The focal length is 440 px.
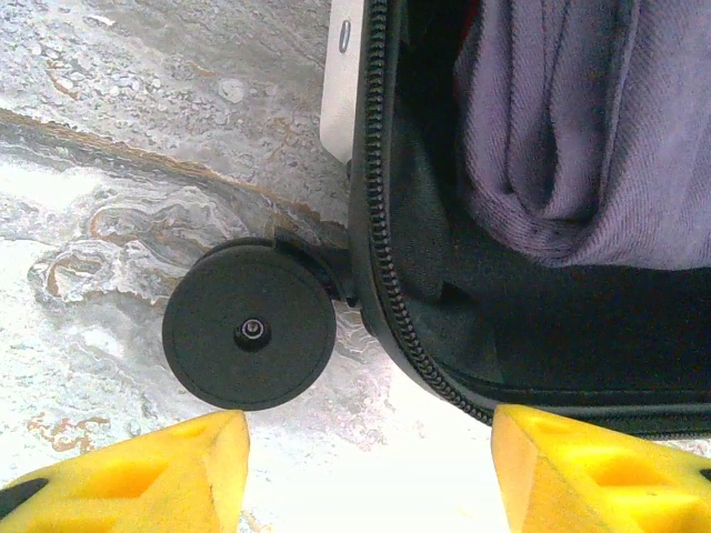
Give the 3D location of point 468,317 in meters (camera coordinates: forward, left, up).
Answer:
(0.142, -0.035, -0.016)

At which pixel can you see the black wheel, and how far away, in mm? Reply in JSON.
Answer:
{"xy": [250, 327], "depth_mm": 152}

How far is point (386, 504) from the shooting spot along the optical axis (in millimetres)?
210

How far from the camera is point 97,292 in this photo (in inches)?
6.71

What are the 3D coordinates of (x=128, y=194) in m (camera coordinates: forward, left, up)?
(0.173, 0.093, 0.029)

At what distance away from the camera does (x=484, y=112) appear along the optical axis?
0.140m

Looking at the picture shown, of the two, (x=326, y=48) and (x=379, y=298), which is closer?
(x=379, y=298)

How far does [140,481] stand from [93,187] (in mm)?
137

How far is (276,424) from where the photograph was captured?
0.193m

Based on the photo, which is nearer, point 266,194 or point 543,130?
point 543,130

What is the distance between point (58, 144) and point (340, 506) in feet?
0.641

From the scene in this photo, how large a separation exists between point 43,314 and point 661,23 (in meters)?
0.227

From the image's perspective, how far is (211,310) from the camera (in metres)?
0.142

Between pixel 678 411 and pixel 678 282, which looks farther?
pixel 678 282

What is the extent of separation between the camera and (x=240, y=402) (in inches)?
5.89

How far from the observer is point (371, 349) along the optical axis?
0.205m

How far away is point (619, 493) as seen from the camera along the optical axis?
0.188 feet

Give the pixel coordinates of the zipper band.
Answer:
[378, 222]

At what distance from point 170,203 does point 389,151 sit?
120 mm
